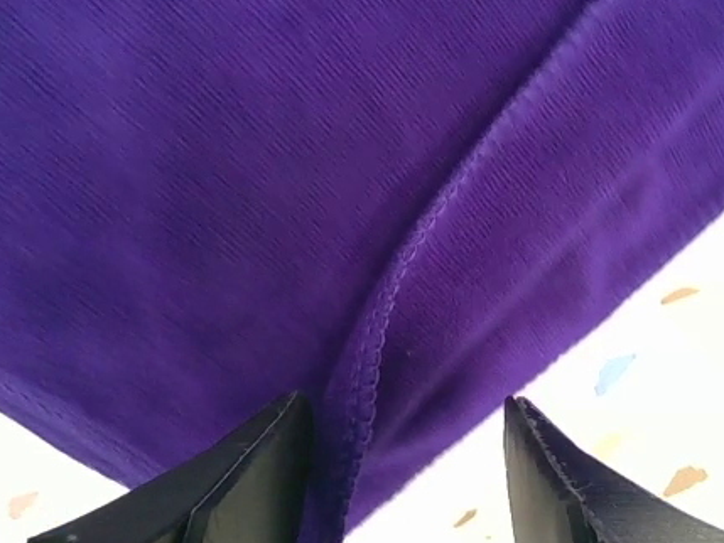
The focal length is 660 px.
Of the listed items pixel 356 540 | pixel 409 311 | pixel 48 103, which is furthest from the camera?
pixel 356 540

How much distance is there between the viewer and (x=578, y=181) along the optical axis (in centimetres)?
15.0

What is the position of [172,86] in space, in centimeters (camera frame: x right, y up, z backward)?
(-3.7, 3.6, -13.5)

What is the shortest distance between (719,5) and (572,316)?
82 millimetres

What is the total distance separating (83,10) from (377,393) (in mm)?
99

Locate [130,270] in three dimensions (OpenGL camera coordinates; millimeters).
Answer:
(-48, 0, -145)

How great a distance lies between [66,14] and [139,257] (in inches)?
1.87

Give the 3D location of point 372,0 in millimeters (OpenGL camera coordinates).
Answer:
(2, 55, -136)

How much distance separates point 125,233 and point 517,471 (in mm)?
92

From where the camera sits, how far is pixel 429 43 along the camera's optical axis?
0.14m

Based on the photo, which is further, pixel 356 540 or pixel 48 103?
pixel 356 540

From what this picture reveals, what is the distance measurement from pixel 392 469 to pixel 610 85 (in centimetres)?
11.1

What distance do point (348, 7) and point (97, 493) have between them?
12.7 centimetres

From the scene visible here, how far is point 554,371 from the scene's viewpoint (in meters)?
0.18

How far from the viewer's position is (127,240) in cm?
14.3

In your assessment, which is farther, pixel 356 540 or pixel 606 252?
pixel 356 540

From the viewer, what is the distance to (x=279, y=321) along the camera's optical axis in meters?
0.15

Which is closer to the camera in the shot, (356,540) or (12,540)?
(12,540)

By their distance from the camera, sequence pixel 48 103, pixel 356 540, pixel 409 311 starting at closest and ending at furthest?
pixel 48 103 → pixel 409 311 → pixel 356 540

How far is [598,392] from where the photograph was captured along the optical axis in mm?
186

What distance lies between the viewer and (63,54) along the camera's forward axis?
13.1 centimetres

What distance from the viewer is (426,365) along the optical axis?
0.16 m

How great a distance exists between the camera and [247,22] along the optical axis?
5.26 inches
